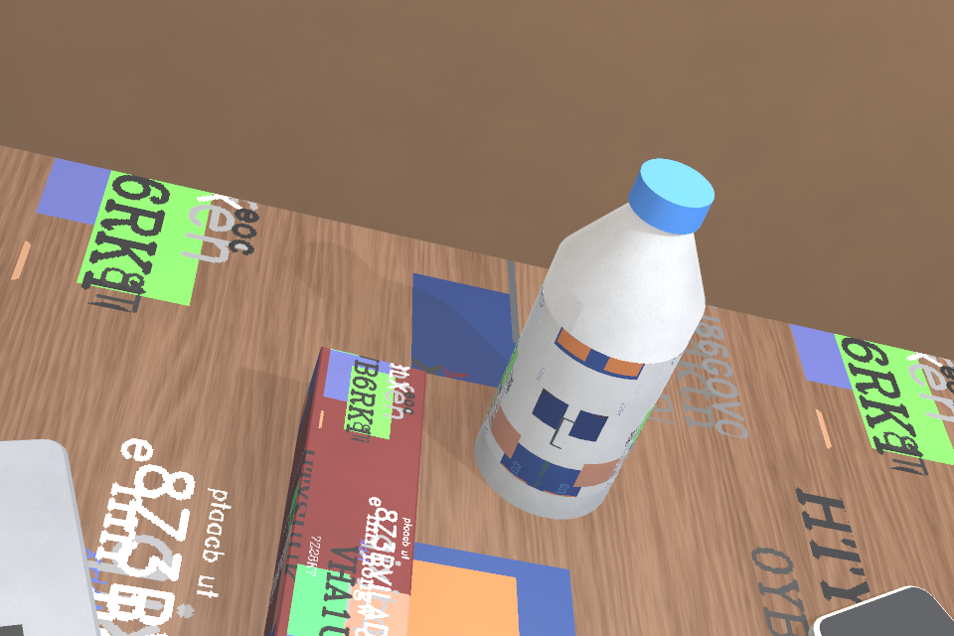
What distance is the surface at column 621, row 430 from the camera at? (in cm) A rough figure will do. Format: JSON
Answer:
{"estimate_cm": 57}
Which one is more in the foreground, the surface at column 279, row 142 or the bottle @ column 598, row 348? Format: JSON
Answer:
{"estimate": "bottle @ column 598, row 348"}
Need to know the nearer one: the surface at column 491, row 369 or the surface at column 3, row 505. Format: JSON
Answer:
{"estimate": "surface at column 3, row 505"}
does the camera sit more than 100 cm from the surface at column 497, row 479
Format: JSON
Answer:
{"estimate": false}
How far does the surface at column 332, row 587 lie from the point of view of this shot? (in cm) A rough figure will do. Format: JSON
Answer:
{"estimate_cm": 48}
